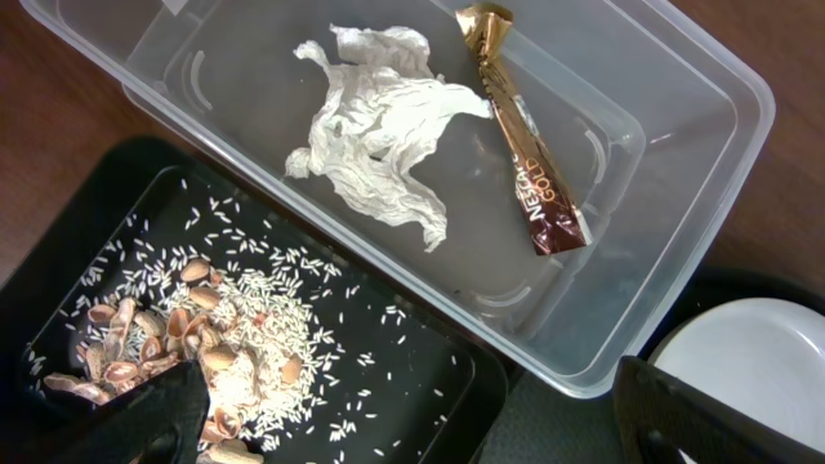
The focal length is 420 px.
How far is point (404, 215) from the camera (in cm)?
26.6
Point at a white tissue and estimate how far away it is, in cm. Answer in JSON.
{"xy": [391, 107], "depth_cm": 24.2}
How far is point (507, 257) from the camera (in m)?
0.291
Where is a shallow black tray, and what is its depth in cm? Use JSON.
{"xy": [133, 188], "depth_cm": 26.4}
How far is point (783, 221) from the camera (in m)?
0.325
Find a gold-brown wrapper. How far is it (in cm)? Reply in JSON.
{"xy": [560, 233], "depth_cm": 27.1}
